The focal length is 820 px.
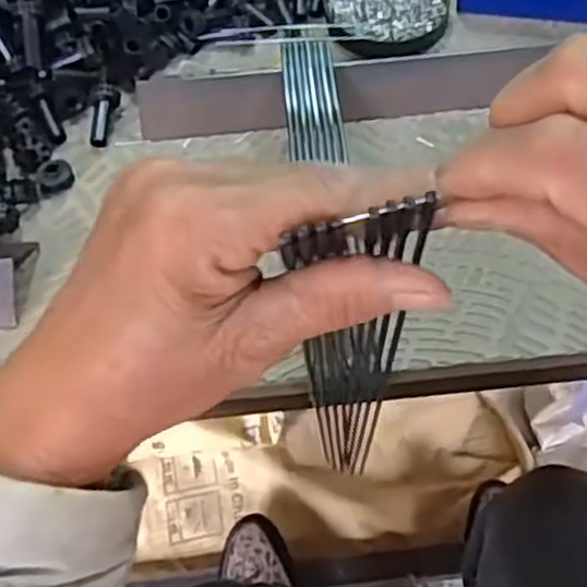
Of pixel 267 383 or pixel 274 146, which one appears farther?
pixel 274 146

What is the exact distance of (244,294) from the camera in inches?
8.59

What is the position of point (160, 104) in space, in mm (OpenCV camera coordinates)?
(-79, -116, 500)

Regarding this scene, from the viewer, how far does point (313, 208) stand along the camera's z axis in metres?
0.210

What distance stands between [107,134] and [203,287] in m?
0.322

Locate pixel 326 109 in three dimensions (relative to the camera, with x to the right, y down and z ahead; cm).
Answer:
(2.0, -10.9, 47.7)

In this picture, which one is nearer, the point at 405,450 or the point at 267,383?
the point at 267,383

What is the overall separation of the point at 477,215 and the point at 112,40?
0.381 meters

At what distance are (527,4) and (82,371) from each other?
0.435 meters

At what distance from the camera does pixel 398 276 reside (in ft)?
0.696

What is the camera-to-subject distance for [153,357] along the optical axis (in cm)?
21.7

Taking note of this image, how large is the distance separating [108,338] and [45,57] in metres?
0.351

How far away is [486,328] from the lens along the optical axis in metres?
0.419

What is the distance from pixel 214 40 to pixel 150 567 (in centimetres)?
74.1

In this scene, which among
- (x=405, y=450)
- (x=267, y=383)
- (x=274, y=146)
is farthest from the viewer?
(x=405, y=450)

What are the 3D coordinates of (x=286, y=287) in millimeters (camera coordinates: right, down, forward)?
(-1, -2, 220)

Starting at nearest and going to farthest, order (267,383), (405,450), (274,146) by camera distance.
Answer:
(267,383), (274,146), (405,450)

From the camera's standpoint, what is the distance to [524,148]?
17.2cm

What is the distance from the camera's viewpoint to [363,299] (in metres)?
0.215

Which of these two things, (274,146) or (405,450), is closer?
(274,146)

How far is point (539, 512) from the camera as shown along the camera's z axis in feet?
1.963

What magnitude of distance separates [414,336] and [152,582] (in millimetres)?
746

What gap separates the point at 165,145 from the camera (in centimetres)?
50.2
